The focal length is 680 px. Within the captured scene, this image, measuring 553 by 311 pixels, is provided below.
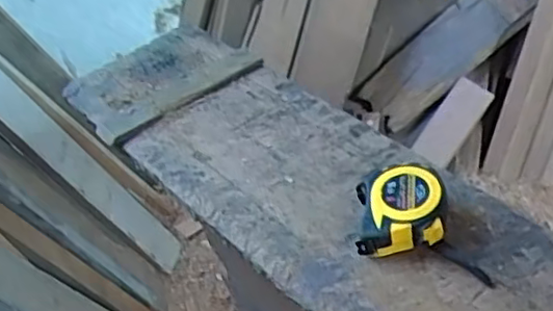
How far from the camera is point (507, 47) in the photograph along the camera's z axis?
1345mm

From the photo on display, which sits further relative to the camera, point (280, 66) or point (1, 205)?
point (280, 66)

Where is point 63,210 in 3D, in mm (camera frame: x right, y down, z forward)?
(-323, 84, 1020)

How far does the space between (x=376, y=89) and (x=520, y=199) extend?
353 millimetres

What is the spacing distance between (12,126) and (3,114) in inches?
0.83

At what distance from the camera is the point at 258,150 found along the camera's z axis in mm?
629

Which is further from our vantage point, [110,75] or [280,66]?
[280,66]

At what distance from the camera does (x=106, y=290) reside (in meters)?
0.988

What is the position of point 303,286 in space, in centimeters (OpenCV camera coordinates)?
(2.0, 9.9, 51.0)

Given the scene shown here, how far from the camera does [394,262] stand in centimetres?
51.4

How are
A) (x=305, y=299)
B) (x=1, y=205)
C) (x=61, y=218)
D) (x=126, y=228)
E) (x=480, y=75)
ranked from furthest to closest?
1. (x=480, y=75)
2. (x=126, y=228)
3. (x=61, y=218)
4. (x=1, y=205)
5. (x=305, y=299)

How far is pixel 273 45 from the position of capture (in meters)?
1.365

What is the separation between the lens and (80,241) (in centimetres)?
101.6

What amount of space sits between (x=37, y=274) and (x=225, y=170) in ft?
1.279

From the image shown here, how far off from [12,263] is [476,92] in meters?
0.909

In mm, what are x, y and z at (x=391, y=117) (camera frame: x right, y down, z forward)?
(232, -78, 1391)

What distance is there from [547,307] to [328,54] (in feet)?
3.086

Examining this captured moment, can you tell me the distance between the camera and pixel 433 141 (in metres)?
1.377

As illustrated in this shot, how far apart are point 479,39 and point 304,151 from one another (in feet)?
2.786

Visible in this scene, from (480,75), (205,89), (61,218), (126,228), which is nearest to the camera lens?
(205,89)

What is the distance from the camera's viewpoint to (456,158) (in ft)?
4.581

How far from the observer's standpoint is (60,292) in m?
0.876

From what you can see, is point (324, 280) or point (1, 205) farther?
point (1, 205)
